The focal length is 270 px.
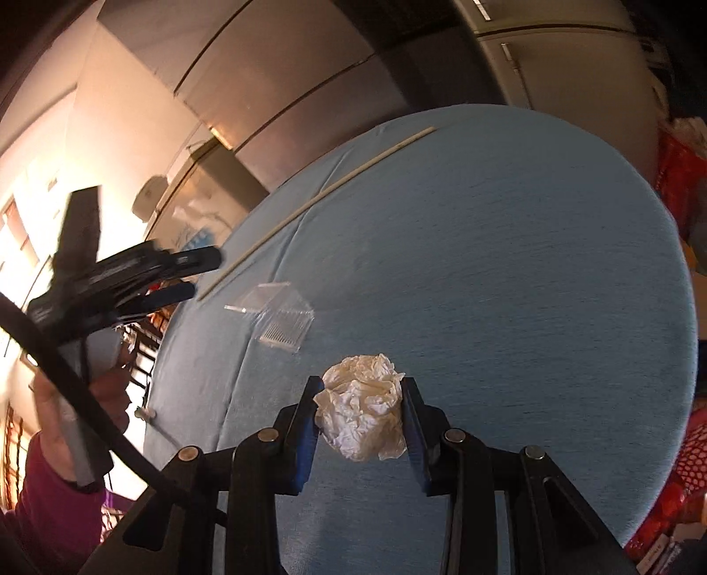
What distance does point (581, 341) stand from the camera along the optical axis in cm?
10.9

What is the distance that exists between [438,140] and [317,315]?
12.00 inches

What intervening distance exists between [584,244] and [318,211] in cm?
34.9

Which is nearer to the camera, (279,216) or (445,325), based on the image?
(445,325)

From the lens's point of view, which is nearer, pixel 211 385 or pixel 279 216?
pixel 211 385

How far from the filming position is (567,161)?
6.88 inches

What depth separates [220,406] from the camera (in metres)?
0.26

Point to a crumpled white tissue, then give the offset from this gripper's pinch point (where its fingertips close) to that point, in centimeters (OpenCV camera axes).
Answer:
(363, 412), offset (0.1, 0.2, -3.2)

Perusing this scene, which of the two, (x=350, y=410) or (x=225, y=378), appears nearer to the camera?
(x=350, y=410)

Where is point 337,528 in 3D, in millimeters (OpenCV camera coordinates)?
(-12, 131, 124)

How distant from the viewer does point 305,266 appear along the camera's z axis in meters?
0.31

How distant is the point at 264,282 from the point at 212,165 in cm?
92.8

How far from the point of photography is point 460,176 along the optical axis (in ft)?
0.82

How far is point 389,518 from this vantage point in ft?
0.38

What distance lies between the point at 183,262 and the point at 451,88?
1.30 metres

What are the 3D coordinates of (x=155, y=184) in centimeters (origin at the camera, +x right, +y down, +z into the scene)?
(-127.0, -78.8, 121.1)

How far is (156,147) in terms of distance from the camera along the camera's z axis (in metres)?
1.38

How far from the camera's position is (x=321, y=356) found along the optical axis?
0.21 meters
